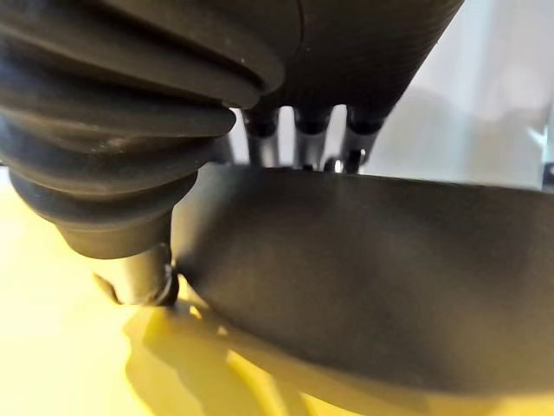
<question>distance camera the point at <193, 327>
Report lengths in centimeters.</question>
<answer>roughly 9.8 cm</answer>
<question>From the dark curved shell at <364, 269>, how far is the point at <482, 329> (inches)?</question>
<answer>roughly 1.4 in</answer>
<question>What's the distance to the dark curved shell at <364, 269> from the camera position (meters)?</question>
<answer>roughly 0.085 m</answer>
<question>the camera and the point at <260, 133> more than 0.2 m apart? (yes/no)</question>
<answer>no</answer>
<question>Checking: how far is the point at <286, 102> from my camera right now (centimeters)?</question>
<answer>roughly 9.0 cm</answer>
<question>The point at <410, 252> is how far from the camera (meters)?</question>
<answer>roughly 0.081 m</answer>
